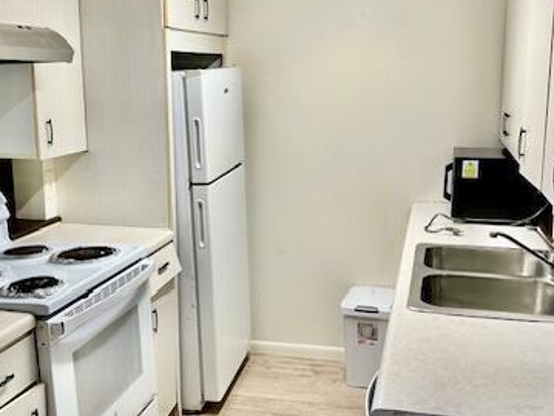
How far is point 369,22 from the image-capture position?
3811 mm

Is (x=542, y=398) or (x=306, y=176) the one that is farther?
(x=306, y=176)

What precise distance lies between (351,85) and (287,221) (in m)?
0.80

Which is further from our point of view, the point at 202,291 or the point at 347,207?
the point at 347,207

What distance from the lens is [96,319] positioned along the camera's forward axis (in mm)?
2381

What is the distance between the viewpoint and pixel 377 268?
13.2 feet

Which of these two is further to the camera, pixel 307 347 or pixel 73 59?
pixel 307 347

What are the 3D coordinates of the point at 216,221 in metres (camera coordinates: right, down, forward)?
(-0.28, 0.06, 3.38)

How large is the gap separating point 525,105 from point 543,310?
70cm

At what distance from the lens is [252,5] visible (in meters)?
3.90

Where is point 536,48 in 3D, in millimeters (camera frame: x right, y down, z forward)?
(819, -505, 2403)

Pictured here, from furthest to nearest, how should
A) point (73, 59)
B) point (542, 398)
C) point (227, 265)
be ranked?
point (227, 265)
point (73, 59)
point (542, 398)

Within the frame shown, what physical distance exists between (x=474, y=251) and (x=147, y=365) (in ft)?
4.46

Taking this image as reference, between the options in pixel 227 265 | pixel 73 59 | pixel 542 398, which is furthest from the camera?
pixel 227 265

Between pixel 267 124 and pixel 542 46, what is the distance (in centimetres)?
192

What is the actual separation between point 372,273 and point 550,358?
220cm

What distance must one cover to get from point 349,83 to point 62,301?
2183 mm

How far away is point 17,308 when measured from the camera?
6.99 ft

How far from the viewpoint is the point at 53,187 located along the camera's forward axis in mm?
3277

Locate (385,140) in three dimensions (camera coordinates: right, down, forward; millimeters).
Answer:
(561, -349, 3901)

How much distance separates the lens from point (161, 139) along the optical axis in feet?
10.2

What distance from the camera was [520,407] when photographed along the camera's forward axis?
155 centimetres

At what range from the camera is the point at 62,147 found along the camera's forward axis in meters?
3.00
